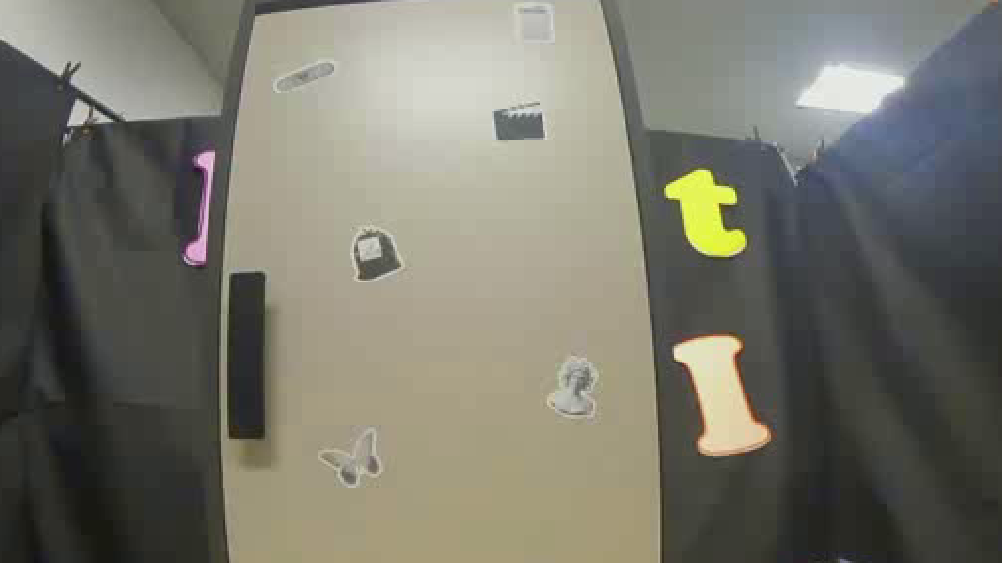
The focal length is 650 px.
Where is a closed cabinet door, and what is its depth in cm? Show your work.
Location: (441, 386)
Endpoints: (227, 375), (658, 372)
Span in the image = √((658 − 227)² + (375 − 372)²) = 431 px
Actual span ≈ 32.9 cm
Depth = focal length × actual span / span in the image = 650 × 32.9 / 431 = 49.6 cm
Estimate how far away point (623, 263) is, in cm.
49.7
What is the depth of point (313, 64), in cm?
52.5
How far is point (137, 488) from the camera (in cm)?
106.9
